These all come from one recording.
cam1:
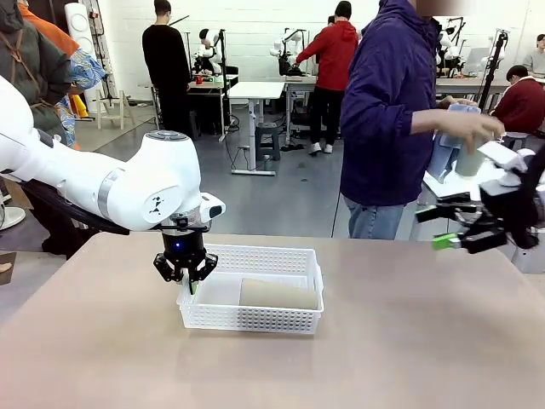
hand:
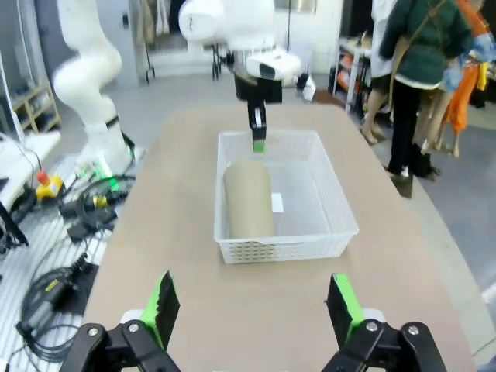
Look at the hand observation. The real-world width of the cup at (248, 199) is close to 7.5cm.
